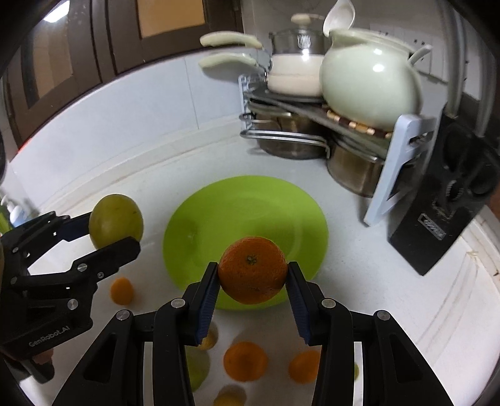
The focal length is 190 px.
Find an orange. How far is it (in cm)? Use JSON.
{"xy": [252, 271], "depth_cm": 9.9}
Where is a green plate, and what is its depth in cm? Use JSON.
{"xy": [231, 209], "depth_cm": 29.1}
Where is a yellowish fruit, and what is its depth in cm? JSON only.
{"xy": [115, 219], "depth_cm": 10.9}
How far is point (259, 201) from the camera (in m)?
0.299
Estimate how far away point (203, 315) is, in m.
0.077
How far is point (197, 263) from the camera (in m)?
0.227
